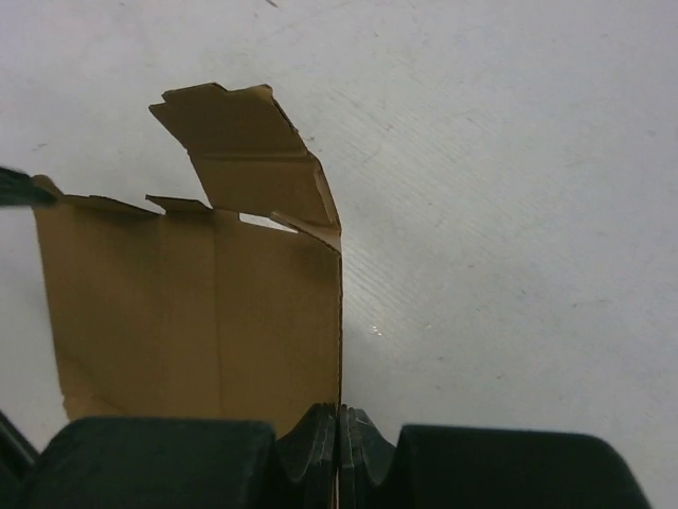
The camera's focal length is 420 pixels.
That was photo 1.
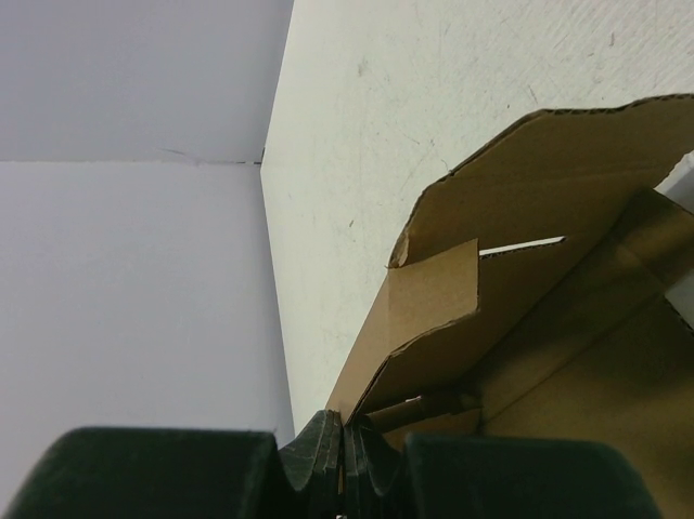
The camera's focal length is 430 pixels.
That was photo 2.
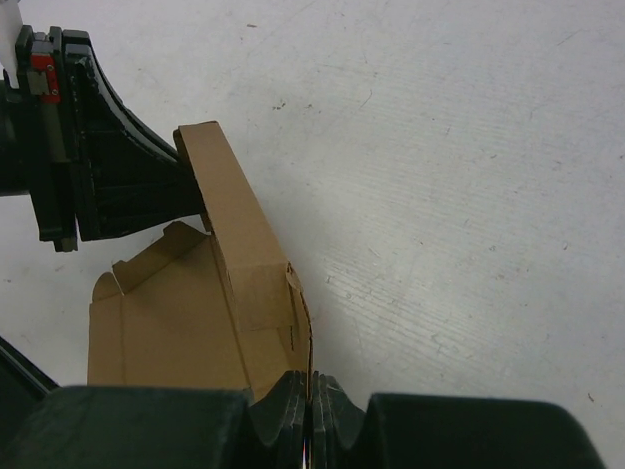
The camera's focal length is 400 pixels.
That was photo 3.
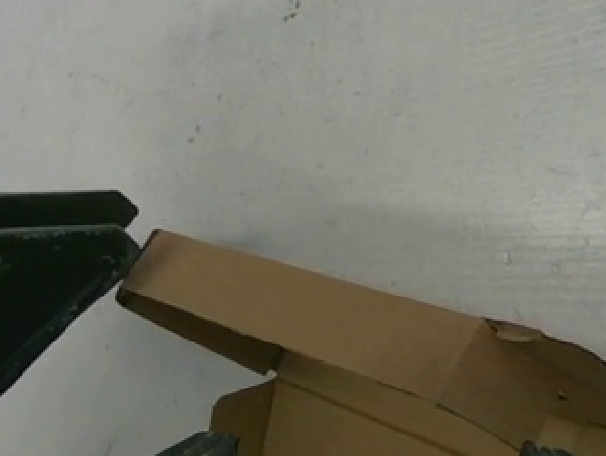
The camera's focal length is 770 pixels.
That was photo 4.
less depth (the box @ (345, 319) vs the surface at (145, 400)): box @ (345, 319)
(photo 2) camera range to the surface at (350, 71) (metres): 0.367
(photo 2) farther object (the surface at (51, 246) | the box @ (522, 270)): surface at (51, 246)
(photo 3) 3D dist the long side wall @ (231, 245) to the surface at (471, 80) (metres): 0.223
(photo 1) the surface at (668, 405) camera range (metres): 0.246
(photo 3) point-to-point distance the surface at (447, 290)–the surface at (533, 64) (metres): 0.173
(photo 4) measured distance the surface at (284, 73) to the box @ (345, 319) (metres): 0.171
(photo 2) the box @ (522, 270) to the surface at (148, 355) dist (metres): 0.692
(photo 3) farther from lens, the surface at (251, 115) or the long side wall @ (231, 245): surface at (251, 115)
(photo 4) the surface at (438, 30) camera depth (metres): 0.284
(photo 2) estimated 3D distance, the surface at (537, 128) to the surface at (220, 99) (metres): 0.729
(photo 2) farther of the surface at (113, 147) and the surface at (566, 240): surface at (113, 147)
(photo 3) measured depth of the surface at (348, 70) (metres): 0.315
